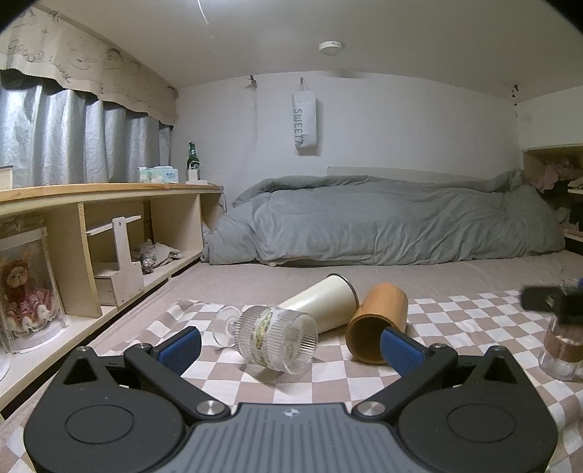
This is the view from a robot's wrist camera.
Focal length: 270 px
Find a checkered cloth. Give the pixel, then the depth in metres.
(456, 328), 0.375 meters
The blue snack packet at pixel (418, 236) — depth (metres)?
I can't see the blue snack packet here.
